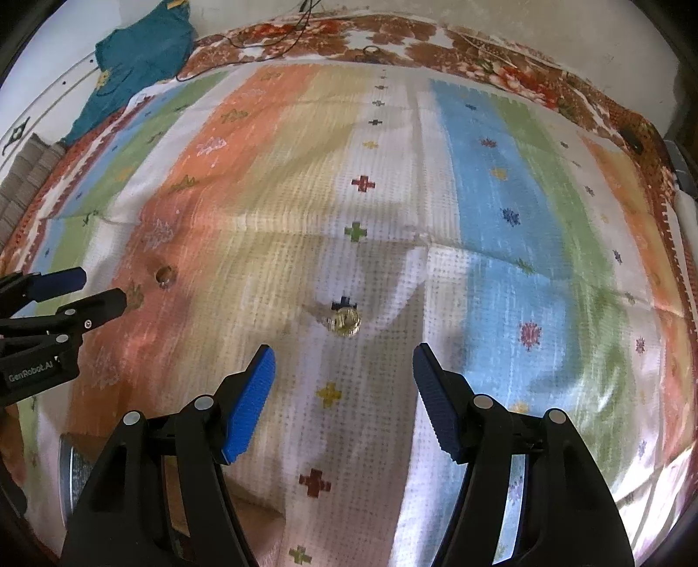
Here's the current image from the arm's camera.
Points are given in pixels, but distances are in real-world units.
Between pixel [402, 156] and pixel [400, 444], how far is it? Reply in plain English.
About 9.6 inches, straight-line.
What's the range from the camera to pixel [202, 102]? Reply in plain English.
Roughly 12.4 inches from the viewpoint.
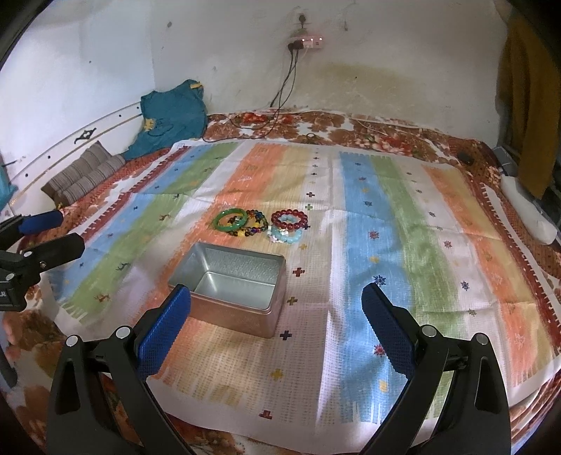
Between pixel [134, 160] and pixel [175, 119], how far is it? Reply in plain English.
About 12.0 inches, straight-line.
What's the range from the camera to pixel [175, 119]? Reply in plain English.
Roughly 35.4 inches from the viewpoint.
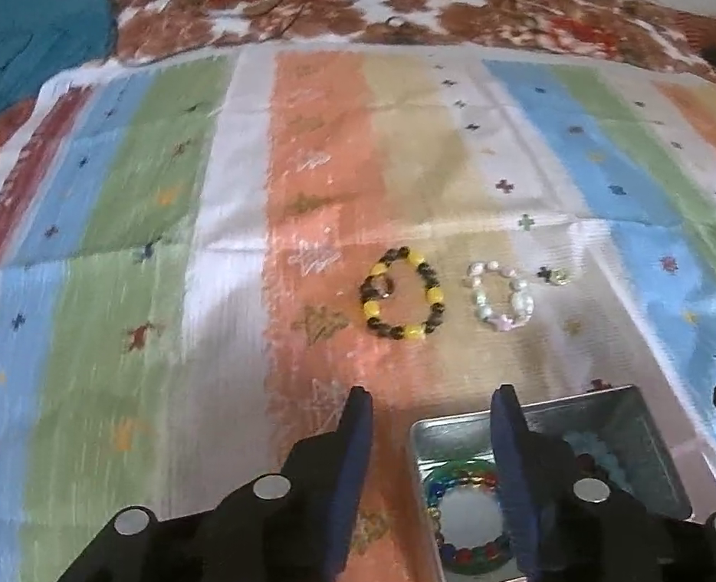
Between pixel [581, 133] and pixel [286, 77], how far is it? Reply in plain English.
About 15.5 inches, straight-line.
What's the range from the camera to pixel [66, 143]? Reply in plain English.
Roughly 19.8 inches from the viewpoint.
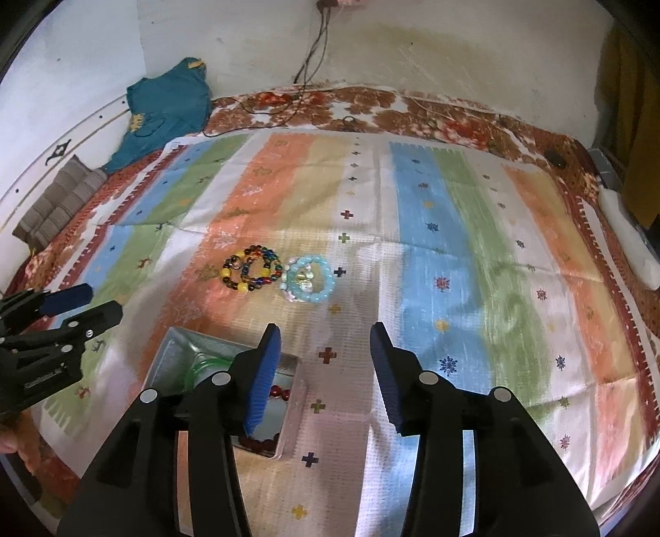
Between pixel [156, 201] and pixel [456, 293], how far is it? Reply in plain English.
About 24.1 inches, straight-line.
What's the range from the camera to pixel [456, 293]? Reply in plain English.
Roughly 12.2 inches from the viewpoint.
